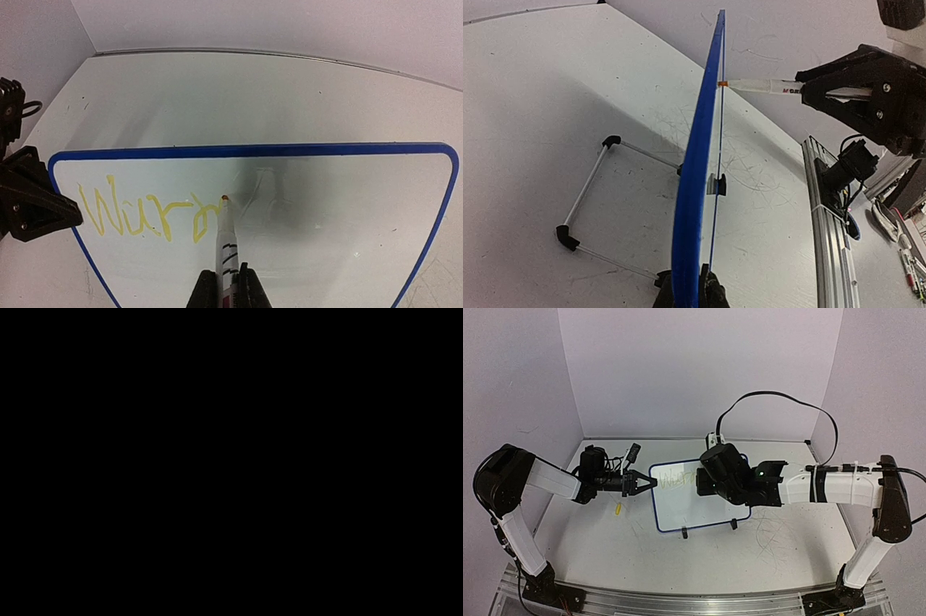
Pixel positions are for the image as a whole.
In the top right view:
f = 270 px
Break down the path from the hand to the whiteboard seen at (692, 222) into its three gripper-frame parts. Use metres. Answer in JSON. Count left and down and forward as positive.
=> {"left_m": 0.000, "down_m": -0.048, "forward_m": -0.019}
